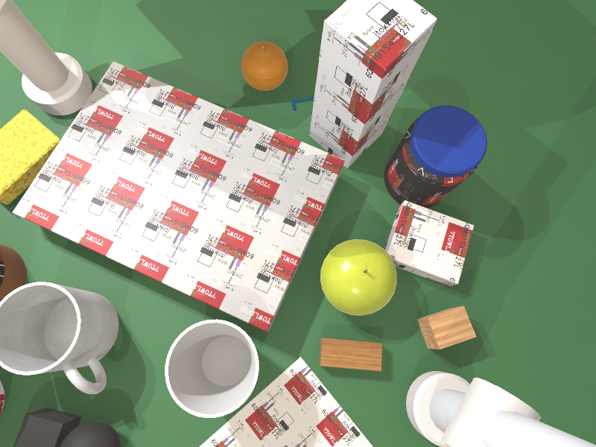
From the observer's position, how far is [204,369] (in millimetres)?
460

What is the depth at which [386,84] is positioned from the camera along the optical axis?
37.1 cm

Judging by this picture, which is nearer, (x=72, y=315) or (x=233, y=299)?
(x=233, y=299)

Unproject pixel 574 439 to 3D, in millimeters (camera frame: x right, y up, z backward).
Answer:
(176, -138, -264)

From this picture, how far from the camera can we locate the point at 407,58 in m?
0.362

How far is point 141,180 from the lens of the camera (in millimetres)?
463

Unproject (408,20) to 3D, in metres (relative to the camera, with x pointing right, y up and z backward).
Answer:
(0.092, 0.169, -0.345)

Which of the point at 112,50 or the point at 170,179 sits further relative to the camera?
the point at 112,50

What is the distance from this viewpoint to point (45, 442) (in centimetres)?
40.5

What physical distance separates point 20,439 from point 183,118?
369mm

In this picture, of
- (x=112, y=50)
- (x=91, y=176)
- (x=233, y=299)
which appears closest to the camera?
(x=233, y=299)

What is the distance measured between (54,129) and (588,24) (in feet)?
2.490

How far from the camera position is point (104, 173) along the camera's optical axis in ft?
1.522

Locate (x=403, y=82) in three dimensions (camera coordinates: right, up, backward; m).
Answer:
(0.107, 0.143, -0.420)

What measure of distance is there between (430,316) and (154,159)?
1.158 ft

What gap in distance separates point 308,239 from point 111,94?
0.948ft

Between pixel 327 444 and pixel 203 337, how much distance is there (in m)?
0.178

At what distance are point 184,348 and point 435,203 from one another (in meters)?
0.326

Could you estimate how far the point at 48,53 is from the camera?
1.542ft

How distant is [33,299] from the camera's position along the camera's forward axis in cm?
42.5

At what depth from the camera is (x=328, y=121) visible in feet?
1.548

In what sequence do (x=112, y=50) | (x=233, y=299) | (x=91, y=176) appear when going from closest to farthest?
(x=233, y=299)
(x=91, y=176)
(x=112, y=50)
